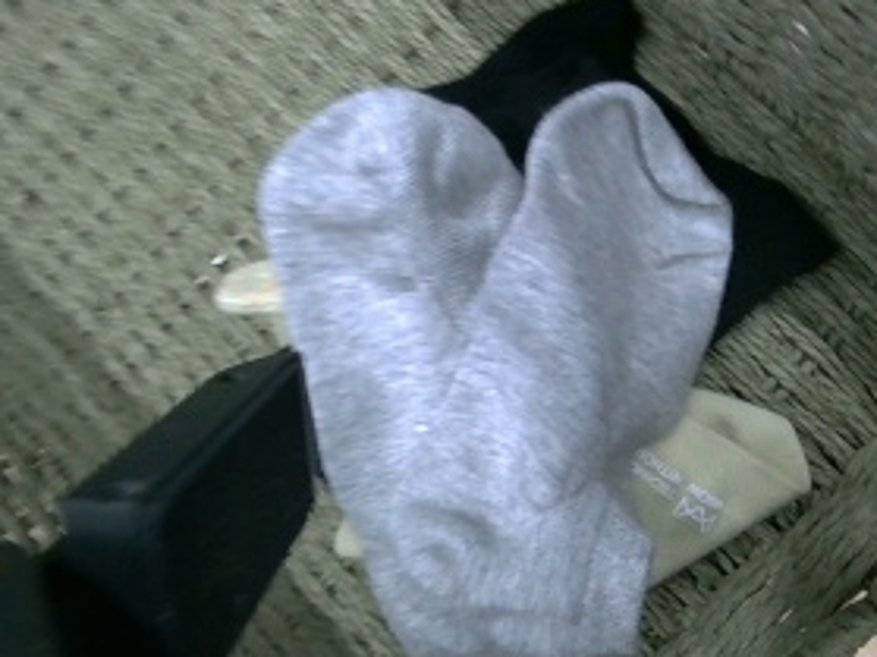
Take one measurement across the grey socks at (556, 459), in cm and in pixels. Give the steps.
Real span ~ 13.4 cm
Edge pixels: (470, 114), (605, 654)
Apparent span = sqrt((605 - 470)**2 + (654 - 114)**2) = 557 px
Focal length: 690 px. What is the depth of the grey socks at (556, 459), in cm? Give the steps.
Distance from the camera = focal length * real span / apparent span = 690 * 13.4 / 557 = 16.6 cm
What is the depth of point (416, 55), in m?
0.221
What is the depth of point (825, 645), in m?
0.133
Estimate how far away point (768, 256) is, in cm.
18.9
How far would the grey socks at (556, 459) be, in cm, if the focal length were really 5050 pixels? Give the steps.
Distance from the camera = focal length * real span / apparent span = 5050 * 13.4 / 557 = 121.5 cm
